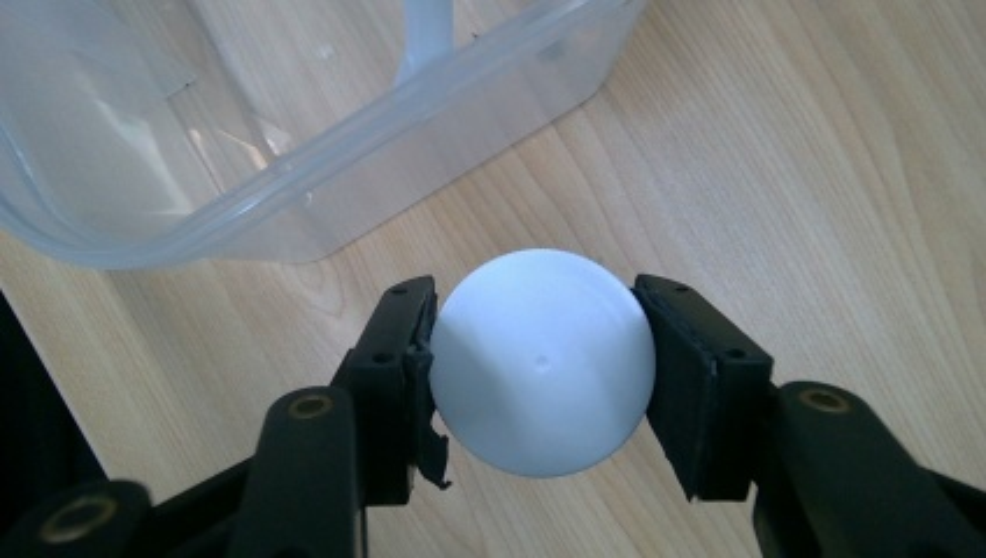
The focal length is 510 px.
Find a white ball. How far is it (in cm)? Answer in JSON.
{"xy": [542, 342], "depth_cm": 8.8}
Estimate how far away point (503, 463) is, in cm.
8.7
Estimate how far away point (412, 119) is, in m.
0.112
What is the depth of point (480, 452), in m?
0.088
